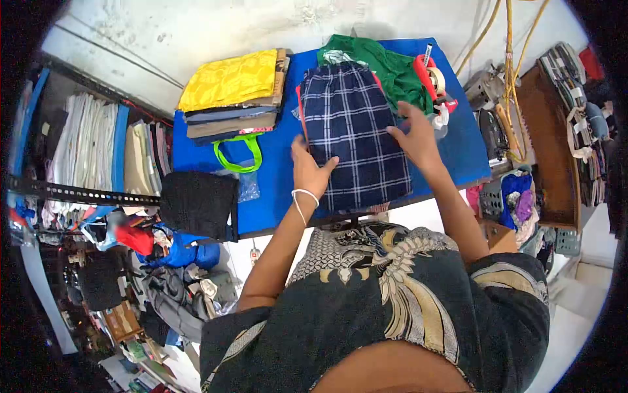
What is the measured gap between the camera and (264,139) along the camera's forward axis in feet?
1.970

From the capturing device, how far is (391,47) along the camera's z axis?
1.802 ft

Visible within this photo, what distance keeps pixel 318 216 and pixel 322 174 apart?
0.374m

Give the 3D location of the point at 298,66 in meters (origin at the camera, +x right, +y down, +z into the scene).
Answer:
(-0.061, -0.418, 0.600)

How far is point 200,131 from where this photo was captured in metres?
0.566

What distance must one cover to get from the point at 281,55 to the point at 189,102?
298mm

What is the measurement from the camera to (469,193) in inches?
43.50

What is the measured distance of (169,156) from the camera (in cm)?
69.9

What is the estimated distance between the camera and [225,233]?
58.7 centimetres

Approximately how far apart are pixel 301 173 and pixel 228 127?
359 mm

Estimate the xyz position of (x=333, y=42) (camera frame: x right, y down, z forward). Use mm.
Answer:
(58, -496, 557)

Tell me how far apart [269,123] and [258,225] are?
12.15 inches

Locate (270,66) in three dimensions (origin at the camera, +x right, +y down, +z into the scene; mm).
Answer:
(-123, -326, 458)

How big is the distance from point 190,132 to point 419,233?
0.707m

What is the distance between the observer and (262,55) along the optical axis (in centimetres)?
47.3

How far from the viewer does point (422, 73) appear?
1.543 ft

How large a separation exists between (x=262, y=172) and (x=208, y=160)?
204 mm

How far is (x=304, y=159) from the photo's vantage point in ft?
1.168
